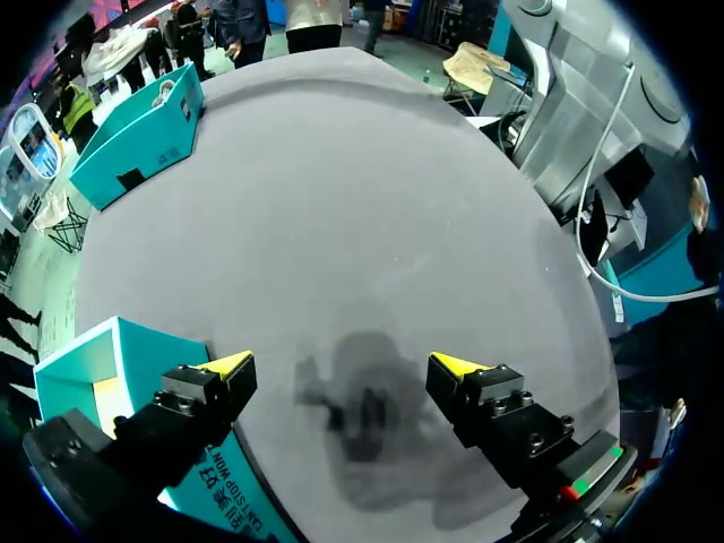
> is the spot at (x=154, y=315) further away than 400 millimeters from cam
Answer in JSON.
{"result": false}
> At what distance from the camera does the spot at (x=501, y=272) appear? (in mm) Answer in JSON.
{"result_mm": 288}
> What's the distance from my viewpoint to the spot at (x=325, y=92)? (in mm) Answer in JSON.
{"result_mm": 465}
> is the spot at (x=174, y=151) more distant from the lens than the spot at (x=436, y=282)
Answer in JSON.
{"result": true}
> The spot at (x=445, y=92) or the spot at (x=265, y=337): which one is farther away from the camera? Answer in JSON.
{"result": "spot at (x=445, y=92)"}
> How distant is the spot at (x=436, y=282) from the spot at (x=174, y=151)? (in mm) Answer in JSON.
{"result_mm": 526}
